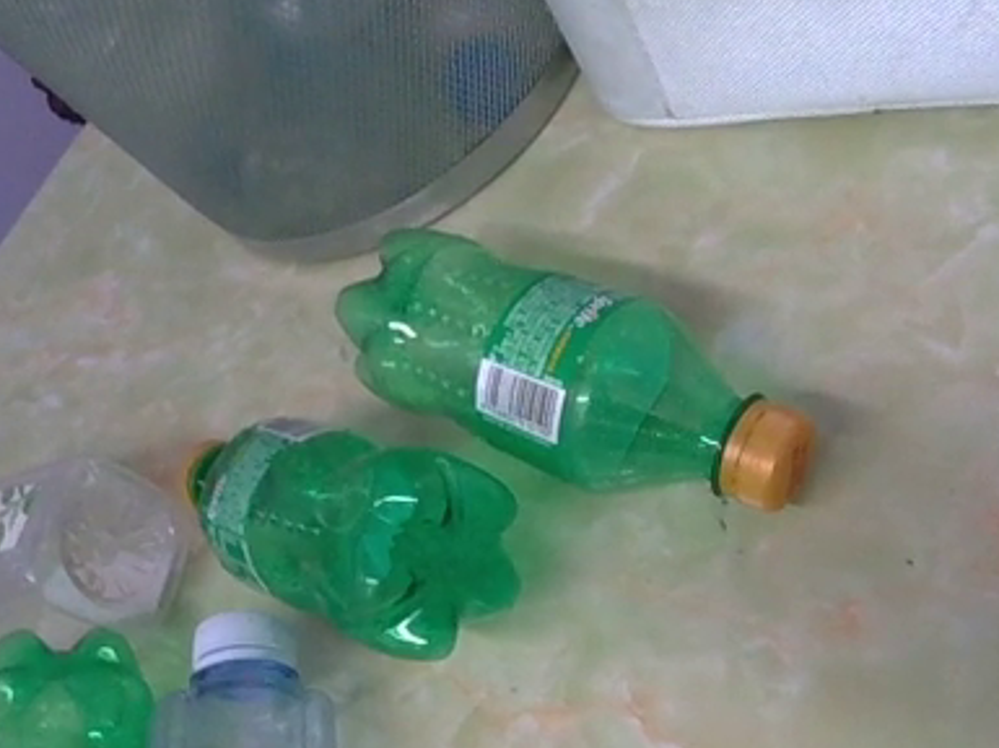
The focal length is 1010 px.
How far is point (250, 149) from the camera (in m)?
0.391
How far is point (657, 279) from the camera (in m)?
0.368
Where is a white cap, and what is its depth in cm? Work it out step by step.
Pixel: (237, 635)
Opposite edges: (192, 642), (293, 639)
Size in the image = √((293 − 192)² + (642 − 639)²) = 101 px
Actual size ≈ 3.2 cm
Depth = focal length × actual size / size in the image = 1010 × 3.2 / 101 = 32.0 cm
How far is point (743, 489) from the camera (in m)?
0.286
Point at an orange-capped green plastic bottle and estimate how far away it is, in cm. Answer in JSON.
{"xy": [582, 377], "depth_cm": 28.9}
